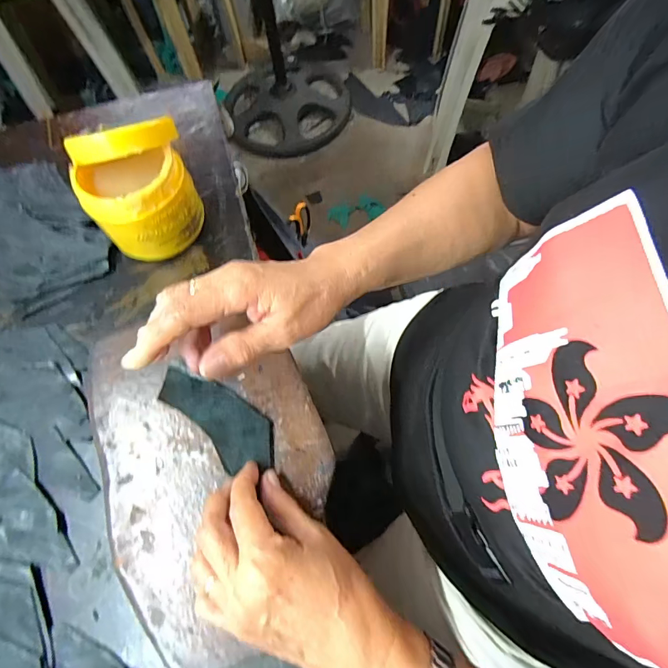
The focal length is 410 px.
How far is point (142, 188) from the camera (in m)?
0.331
